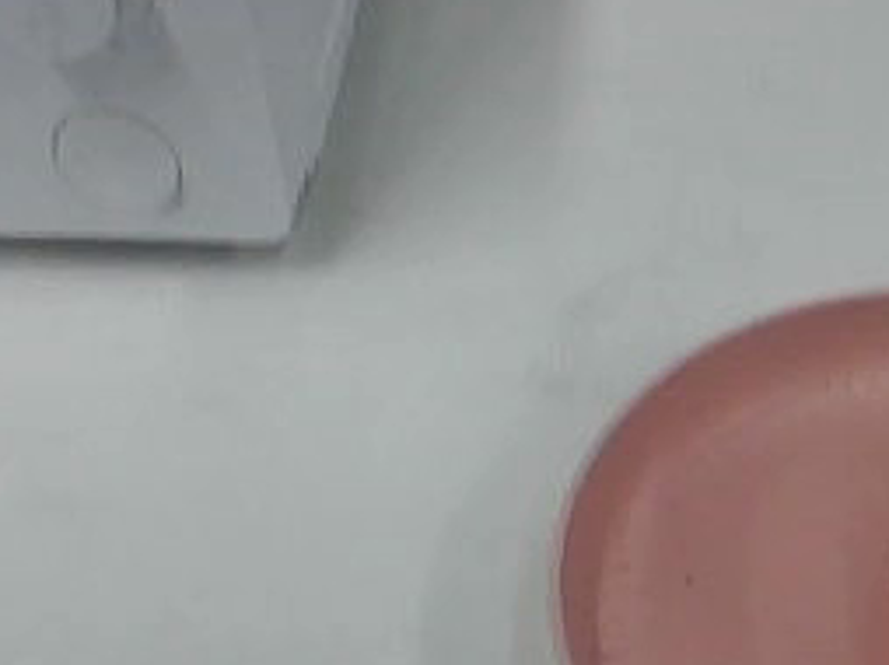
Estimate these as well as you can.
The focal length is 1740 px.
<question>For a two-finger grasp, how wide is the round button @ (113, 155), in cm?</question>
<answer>3.6</answer>
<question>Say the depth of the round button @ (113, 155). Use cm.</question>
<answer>50.6</answer>
